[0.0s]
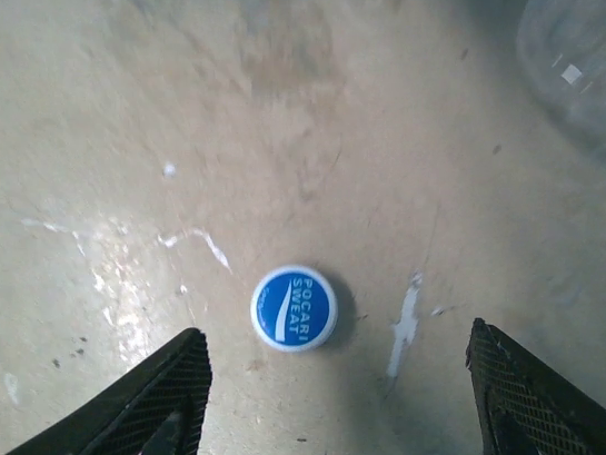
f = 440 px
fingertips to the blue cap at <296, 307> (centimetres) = 5
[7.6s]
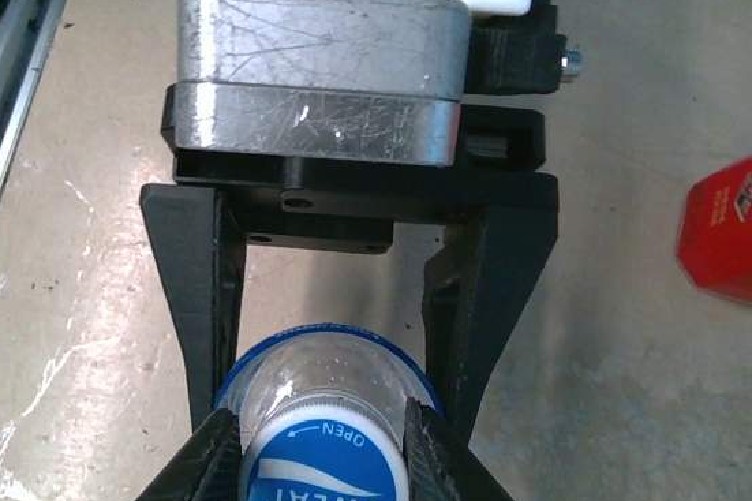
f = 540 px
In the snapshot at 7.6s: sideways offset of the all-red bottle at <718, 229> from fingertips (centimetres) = right: 17
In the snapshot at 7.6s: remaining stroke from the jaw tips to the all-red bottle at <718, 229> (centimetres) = 14
